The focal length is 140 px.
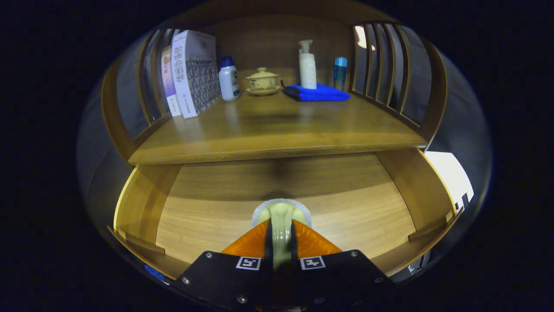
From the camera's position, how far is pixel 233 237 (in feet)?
0.554

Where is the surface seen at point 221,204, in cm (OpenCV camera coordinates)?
(-9.9, 8.2, 21.4)

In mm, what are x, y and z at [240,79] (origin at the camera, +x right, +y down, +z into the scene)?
(-124, -293, 359)

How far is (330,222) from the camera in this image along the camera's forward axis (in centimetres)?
18.9

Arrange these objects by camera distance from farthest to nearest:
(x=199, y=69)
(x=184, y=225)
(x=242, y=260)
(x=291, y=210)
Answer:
1. (x=199, y=69)
2. (x=184, y=225)
3. (x=291, y=210)
4. (x=242, y=260)

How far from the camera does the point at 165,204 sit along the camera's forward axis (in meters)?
0.205

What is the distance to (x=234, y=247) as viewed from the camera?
0.080 m

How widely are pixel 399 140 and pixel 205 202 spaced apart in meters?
0.340

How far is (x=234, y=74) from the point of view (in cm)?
25.6

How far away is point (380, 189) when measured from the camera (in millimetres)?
231

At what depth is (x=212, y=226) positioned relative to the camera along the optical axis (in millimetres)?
181

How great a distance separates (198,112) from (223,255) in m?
0.285

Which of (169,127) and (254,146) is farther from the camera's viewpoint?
(169,127)

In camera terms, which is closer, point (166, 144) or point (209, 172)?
point (166, 144)

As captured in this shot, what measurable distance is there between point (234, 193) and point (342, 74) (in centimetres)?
42.3

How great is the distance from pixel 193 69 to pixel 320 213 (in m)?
0.384

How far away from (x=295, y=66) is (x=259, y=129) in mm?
341

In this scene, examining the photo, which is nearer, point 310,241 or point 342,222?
point 310,241

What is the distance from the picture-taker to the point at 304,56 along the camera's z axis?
0.260 metres

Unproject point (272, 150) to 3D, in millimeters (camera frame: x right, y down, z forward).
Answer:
(-8, -14, 146)

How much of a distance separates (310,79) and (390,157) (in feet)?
0.965

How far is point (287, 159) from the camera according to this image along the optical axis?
0.294 m

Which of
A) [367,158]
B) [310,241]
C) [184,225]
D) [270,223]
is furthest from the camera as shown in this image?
[367,158]
